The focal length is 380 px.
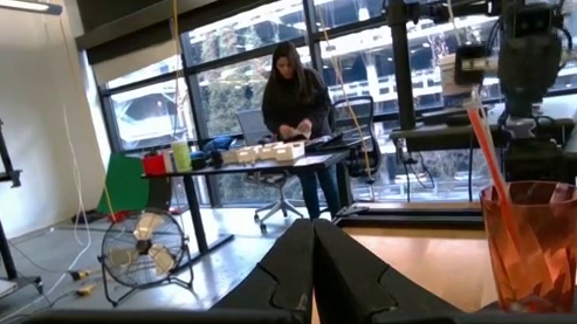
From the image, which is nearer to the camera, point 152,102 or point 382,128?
point 382,128

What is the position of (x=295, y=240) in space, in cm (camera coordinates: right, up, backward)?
(0.2, -1.8, -8.8)

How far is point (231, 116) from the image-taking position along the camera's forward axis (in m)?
4.280

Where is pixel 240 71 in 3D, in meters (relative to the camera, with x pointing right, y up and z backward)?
(-0.528, 0.980, -4.138)

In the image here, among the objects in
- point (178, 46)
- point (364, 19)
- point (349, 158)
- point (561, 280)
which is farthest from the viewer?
point (178, 46)

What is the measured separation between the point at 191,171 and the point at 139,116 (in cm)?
247.8

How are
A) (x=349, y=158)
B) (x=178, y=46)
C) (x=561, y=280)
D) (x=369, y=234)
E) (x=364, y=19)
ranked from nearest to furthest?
(x=561, y=280), (x=369, y=234), (x=349, y=158), (x=364, y=19), (x=178, y=46)

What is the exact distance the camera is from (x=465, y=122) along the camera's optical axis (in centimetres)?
121.1

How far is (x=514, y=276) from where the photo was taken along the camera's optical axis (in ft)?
1.351

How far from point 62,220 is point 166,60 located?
2420 millimetres

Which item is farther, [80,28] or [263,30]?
[80,28]

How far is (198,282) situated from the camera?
9.027ft

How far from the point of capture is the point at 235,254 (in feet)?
10.484

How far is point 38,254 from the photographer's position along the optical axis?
3911 millimetres

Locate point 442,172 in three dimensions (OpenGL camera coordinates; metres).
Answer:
(1.335, -0.093, -3.304)

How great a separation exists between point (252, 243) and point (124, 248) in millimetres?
1102

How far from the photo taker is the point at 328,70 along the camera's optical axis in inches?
146.53

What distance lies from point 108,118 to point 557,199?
214.39 inches

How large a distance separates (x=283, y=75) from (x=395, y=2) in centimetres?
186.2

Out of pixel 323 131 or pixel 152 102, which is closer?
pixel 323 131

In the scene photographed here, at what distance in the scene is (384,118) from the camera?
3.524 meters

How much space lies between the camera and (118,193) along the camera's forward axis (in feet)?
10.905

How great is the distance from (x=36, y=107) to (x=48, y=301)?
268.0cm
